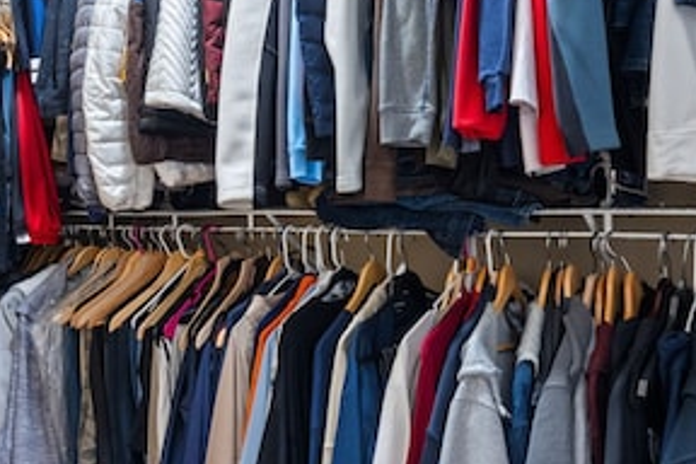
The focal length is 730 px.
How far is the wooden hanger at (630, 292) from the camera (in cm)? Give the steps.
Edges: (631, 270), (630, 320)
True size ≈ 9.3 cm
Size in pixels = √((631 - 630)² + (320 - 270)²) = 50 px
Depth = focal length · true size / size in pixels = 730 · 9.3 / 50 = 135.8 cm
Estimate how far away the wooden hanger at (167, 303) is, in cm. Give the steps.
Edges: (204, 255), (140, 338)
True size ≈ 29.4 cm
Size in pixels = √((204 - 140)² + (338 - 255)²) = 105 px
Depth = focal length · true size / size in pixels = 730 · 29.4 / 105 = 204.4 cm
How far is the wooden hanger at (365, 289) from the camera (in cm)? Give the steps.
Edges: (381, 262), (345, 309)
True size ≈ 13.3 cm
Size in pixels = √((381 - 345)² + (309 - 262)²) = 59 px
Depth = focal length · true size / size in pixels = 730 · 13.3 / 59 = 164.6 cm
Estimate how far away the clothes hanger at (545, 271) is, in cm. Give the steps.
Edges: (553, 236), (541, 306)
True size ≈ 14.0 cm
Size in pixels = √((553 - 541)² + (306 - 236)²) = 71 px
Depth = focal length · true size / size in pixels = 730 · 14.0 / 71 = 143.9 cm
